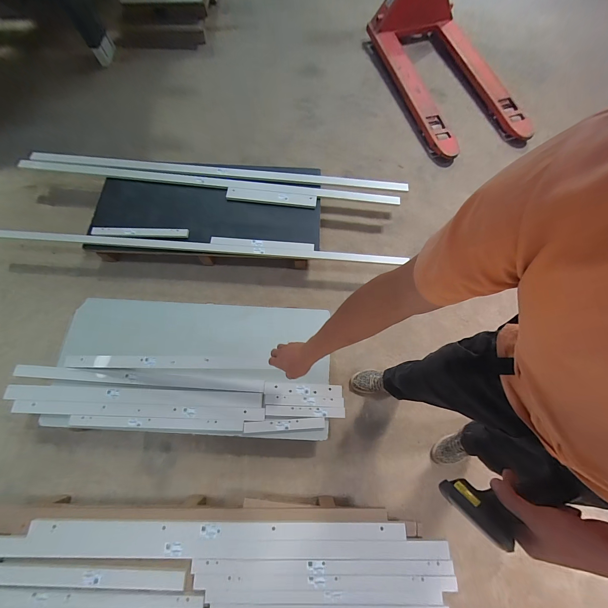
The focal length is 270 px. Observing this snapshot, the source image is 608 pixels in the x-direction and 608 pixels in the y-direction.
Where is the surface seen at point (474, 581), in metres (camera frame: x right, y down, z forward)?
(0.715, 1.165, 1.113)

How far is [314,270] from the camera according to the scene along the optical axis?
152.1 centimetres

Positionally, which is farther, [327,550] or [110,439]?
[110,439]

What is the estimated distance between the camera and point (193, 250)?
4.474 ft

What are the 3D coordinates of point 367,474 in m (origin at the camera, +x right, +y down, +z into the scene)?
(0.285, 0.770, 1.197)

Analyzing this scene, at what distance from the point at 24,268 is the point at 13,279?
0.252 feet

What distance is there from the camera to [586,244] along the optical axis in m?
0.184

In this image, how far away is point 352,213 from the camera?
162.9 cm

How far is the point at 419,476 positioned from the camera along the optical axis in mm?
1197

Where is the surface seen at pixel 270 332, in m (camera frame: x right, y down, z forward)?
(-0.165, 0.144, 1.326)

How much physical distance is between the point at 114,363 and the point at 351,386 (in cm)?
107.6

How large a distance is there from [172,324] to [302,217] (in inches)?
33.36

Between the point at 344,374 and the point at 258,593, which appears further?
the point at 344,374

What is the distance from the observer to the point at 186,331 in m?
1.223

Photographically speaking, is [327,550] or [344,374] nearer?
[327,550]

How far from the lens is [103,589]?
858 millimetres

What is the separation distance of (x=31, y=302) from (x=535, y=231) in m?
2.035

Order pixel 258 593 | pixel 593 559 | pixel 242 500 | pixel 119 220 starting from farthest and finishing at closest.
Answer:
pixel 119 220 > pixel 242 500 > pixel 258 593 > pixel 593 559

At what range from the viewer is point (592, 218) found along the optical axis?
0.578 feet

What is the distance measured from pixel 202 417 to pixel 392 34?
2.387 m

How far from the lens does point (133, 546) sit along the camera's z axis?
905 millimetres

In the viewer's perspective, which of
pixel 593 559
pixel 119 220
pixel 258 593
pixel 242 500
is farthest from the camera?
pixel 119 220

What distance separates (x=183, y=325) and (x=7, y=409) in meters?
0.941
